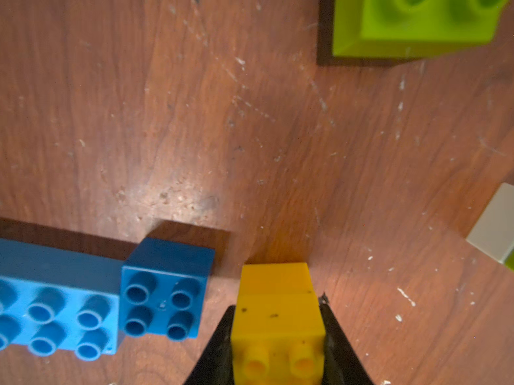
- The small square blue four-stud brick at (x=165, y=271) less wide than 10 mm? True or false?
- false
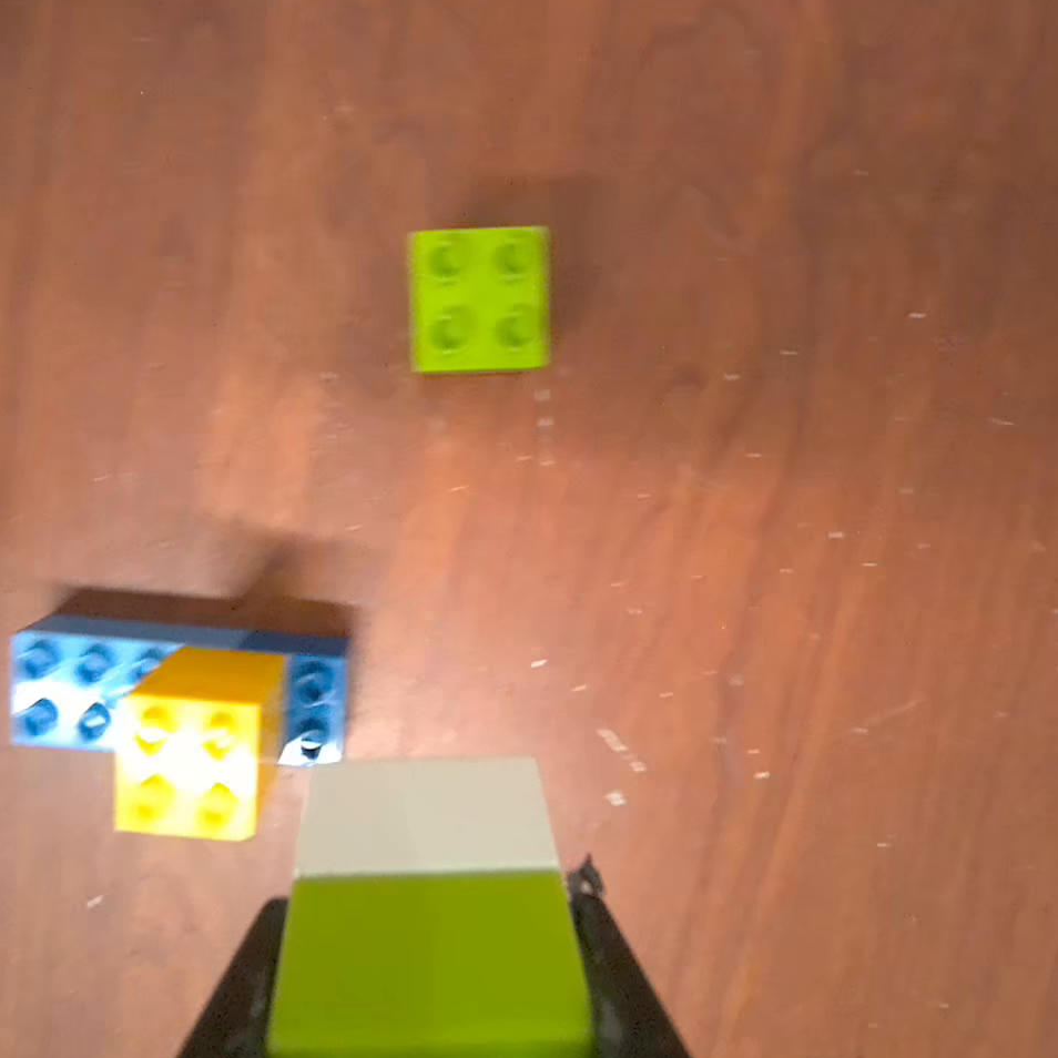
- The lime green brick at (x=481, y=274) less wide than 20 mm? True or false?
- false
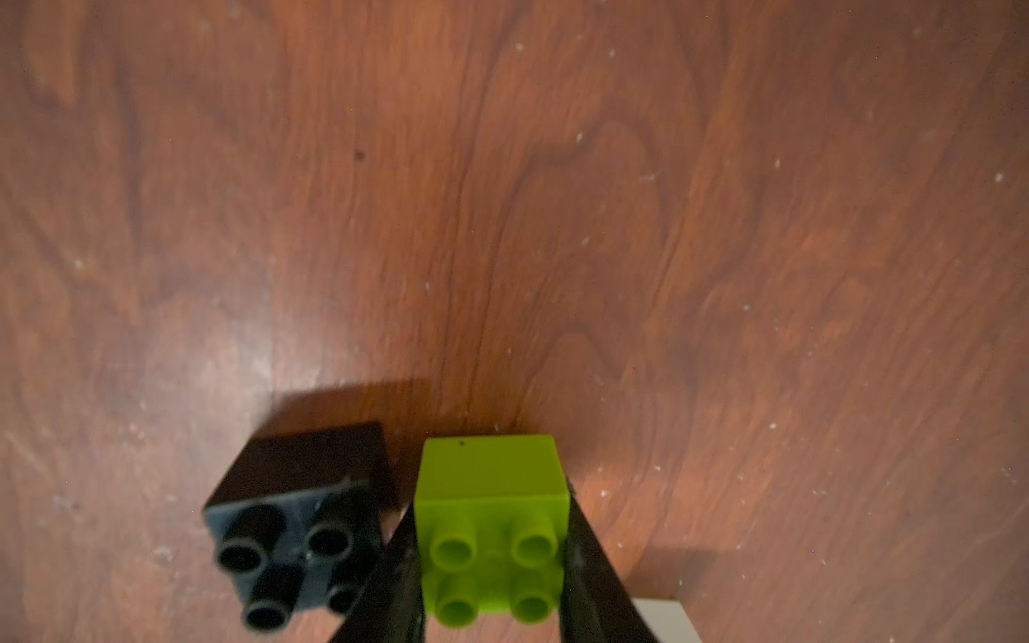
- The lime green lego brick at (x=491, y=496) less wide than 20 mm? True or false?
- false
